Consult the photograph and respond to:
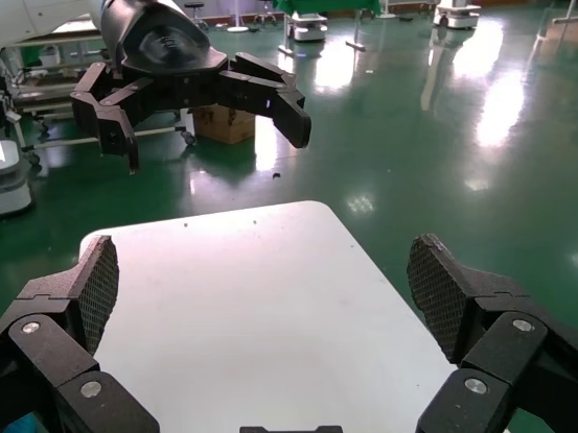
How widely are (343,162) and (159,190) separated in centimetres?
116.0

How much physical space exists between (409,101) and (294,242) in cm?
334.4

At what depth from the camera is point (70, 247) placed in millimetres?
2043

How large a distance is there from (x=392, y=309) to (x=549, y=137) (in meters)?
3.110

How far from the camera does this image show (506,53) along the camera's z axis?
5485 millimetres

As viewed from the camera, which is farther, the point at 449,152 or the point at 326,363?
the point at 449,152

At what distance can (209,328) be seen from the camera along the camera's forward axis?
0.738 meters

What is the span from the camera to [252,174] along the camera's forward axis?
2740 mm

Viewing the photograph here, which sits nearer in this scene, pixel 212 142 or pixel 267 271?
pixel 267 271

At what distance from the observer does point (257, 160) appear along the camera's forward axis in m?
2.914

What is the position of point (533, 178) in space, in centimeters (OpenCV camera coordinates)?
(140.1, -21.6, 282.3)

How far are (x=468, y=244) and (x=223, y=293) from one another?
1.691 m

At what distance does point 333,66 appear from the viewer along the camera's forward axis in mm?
4972

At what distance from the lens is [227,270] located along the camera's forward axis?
2.840 feet

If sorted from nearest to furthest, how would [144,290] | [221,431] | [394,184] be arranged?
[221,431]
[144,290]
[394,184]

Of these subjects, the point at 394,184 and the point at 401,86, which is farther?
the point at 401,86

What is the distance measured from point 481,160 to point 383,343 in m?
2.583

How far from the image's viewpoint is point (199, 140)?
10.425 feet

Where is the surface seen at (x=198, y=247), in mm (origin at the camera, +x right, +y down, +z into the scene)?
(-188, 64, 920)

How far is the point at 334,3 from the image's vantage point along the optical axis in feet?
17.826

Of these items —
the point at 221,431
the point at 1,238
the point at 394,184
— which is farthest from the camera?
the point at 394,184

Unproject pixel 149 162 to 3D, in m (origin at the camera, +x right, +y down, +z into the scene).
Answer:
(-0.893, -0.349, 2.845)

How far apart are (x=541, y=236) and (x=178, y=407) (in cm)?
216.2
